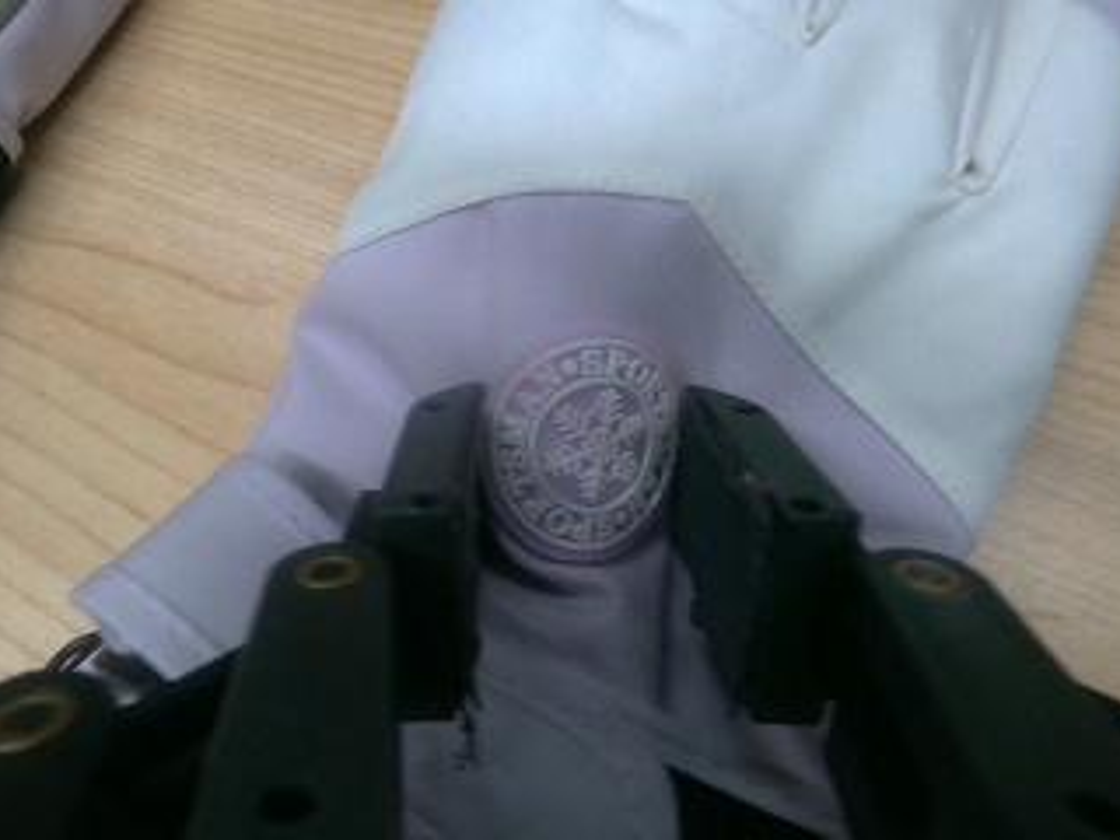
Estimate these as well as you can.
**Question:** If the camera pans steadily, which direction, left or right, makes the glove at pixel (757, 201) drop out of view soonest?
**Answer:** left

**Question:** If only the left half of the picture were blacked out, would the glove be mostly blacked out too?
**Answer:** no

